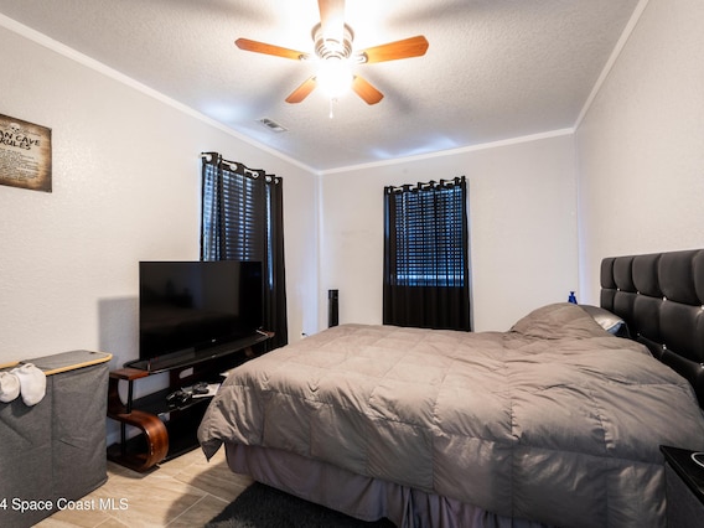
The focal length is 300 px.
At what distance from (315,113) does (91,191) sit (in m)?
1.86

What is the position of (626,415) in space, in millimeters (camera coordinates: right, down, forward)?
(936, 516, 1003)

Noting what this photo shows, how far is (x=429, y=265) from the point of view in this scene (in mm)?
3774

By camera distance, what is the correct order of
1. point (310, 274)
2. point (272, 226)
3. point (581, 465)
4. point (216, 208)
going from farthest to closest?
1. point (310, 274)
2. point (272, 226)
3. point (216, 208)
4. point (581, 465)

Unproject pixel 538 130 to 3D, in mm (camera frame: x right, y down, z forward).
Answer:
(2024, -1442, 3212)

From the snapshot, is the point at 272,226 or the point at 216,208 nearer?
the point at 216,208

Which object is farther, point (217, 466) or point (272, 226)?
point (272, 226)

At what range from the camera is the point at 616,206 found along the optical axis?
6.79 ft

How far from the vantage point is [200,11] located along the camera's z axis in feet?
5.67

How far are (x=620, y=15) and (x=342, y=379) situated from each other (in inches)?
100

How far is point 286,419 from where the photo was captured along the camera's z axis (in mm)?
1485

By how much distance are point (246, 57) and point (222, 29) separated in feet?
0.76

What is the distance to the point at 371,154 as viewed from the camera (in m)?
3.91

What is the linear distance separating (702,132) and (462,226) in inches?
95.7

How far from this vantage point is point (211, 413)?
65.5 inches

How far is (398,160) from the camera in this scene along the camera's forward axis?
407 cm

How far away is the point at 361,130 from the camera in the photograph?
126 inches

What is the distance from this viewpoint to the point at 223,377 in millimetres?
2678

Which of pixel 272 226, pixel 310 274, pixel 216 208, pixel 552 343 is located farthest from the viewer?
pixel 310 274

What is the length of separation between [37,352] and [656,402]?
3.08m

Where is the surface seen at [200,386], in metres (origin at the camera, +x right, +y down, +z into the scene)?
(-1.22, 0.99, 2.48)

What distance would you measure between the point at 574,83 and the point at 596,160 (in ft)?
2.10

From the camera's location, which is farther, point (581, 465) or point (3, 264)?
point (3, 264)
